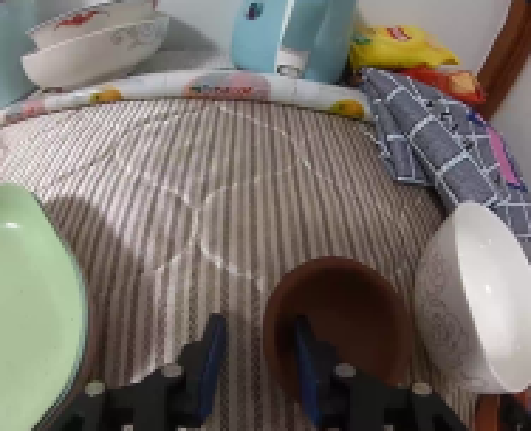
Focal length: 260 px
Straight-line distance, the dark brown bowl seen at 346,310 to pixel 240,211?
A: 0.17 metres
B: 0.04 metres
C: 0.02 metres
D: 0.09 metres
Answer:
D
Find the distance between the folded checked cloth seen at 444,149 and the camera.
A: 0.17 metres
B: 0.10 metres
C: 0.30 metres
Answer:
A
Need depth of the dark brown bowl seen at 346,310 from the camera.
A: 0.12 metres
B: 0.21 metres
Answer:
A
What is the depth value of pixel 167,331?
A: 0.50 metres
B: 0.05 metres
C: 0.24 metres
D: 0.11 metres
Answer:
D
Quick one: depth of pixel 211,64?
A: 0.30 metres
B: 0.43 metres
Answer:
A
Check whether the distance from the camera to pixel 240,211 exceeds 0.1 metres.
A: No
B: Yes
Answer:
B
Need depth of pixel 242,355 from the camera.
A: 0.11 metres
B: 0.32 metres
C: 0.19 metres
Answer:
A
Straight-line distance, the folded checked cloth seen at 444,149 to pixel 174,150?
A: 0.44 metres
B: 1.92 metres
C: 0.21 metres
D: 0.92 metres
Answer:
C
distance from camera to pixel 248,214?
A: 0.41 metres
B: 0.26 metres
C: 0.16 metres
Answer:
C
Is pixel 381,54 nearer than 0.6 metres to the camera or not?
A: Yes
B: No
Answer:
A
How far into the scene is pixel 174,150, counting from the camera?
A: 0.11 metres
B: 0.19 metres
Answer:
B
